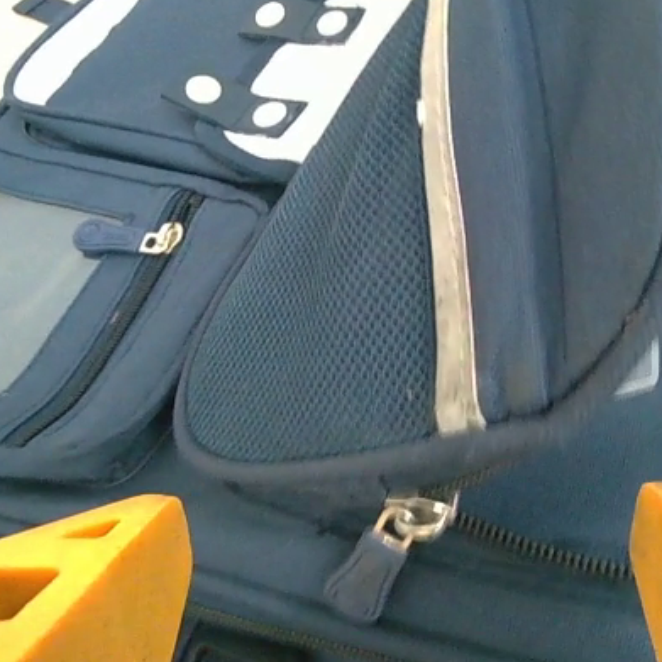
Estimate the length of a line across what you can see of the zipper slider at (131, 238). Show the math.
Physical size ~ 4.2 cm
Edge pixels: (73, 238), (182, 238)
Size in the image = 182 - 73 = 109 px
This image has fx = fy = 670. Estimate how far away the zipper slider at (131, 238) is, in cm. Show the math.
Depth = focal length * physical size / size in the image = 670 * 4.2 / 109 = 25.8 cm
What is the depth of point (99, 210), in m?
0.251
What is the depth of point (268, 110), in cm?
26.7
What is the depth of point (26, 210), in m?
0.259
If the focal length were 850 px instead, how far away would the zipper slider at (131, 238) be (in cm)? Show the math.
Depth = focal length * physical size / size in the image = 850 * 4.2 / 109 = 32.8 cm
